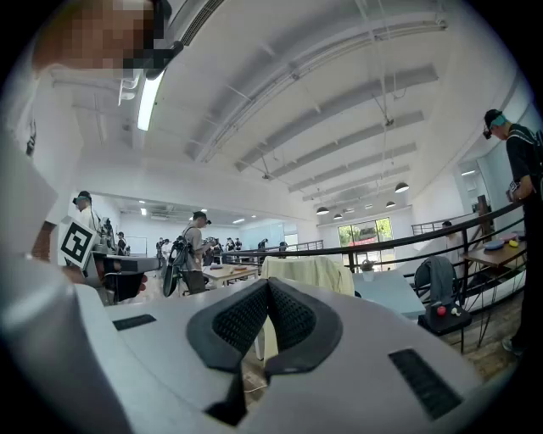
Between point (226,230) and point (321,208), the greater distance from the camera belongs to point (226,230).
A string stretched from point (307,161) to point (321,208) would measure 1.97 m.
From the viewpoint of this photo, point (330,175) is 4.83 m away.
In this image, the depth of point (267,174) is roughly 3.31 m.
